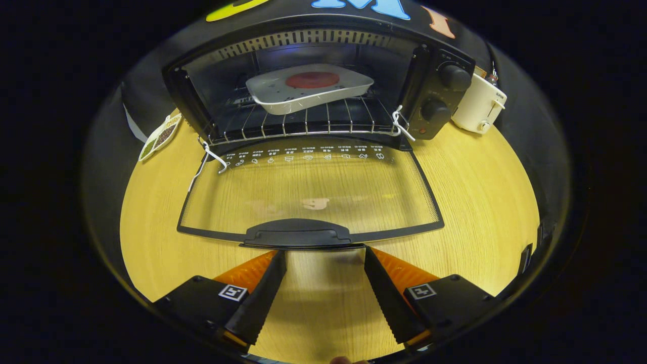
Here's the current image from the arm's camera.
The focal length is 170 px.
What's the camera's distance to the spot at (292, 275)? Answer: Its depth is about 5.4 inches.
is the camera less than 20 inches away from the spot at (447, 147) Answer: Yes
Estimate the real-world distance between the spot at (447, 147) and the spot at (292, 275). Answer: Somewhere around 12.4 inches.
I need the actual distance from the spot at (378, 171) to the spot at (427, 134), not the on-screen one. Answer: I'd say 4.0 inches.
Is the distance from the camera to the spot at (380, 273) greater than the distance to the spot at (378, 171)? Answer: No
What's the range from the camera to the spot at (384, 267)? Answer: Estimated at 4.1 inches.
